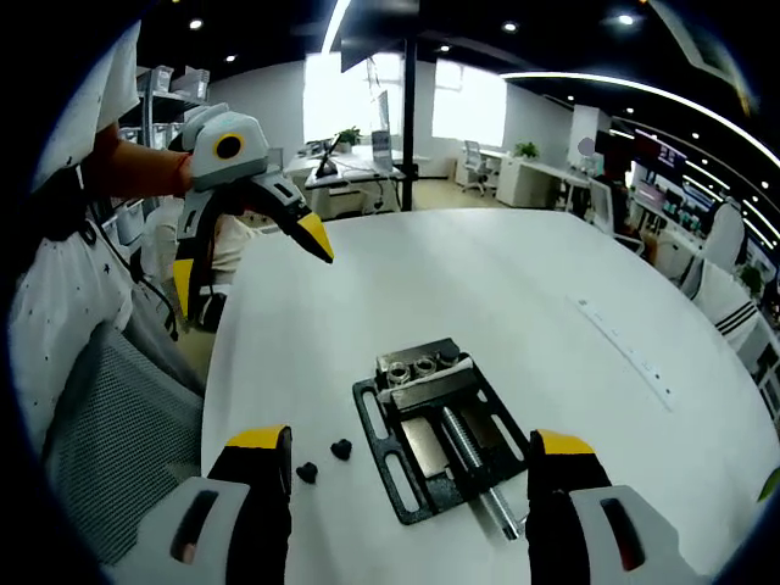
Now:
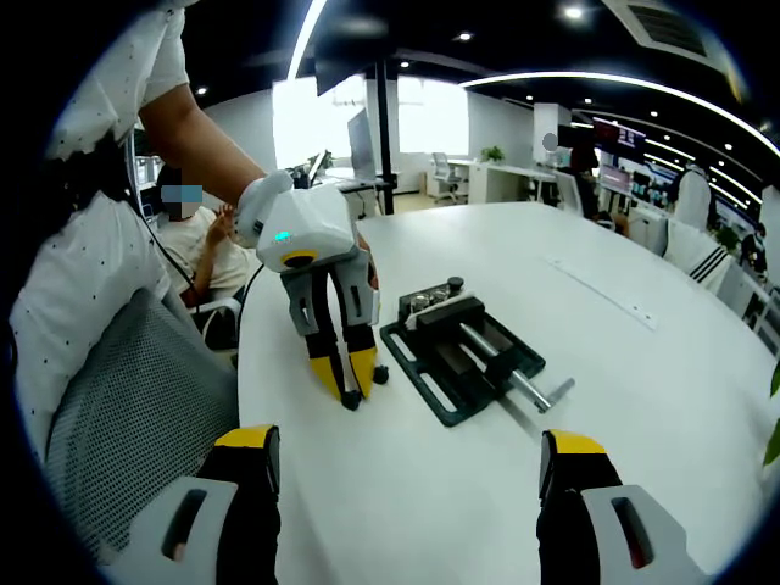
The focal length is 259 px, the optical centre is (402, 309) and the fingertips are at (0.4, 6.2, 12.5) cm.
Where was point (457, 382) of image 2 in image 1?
[423, 483]
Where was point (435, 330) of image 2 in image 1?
[411, 414]
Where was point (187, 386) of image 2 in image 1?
[150, 424]
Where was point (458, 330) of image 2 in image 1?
[441, 416]
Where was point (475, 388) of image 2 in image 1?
[442, 495]
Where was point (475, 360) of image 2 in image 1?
[454, 451]
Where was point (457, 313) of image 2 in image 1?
[442, 396]
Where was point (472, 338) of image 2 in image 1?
[453, 430]
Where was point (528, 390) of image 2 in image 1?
[501, 514]
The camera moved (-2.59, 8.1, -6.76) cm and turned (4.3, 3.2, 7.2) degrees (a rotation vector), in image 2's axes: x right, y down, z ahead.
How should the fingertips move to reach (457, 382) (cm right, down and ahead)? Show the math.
Match in image 1: (423, 483)
Lens distortion: too large to triangulate
Depth by eye: about 23.3 cm
Right of the camera: about 5.2 cm
Down from the camera: about 6.9 cm
Offset = (right, down, depth) - fingertips = (5.2, 6.9, 23.3) - (0.4, 6.2, 12.5) = (4.8, 0.7, 10.8) cm
Would the fingertips close on that exact spot? no
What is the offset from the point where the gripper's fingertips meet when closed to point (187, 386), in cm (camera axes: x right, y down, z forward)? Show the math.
Match in image 1: (150, 424)
Lens distortion: too large to triangulate
Depth by eye: about 19.3 cm
Right of the camera: about -22.6 cm
Down from the camera: about 8.2 cm
Offset = (right, down, depth) - fingertips = (-22.6, 8.2, 19.3) - (0.4, 6.2, 12.5) = (-23.0, 2.0, 6.8) cm
Would the fingertips close on that exact spot? no
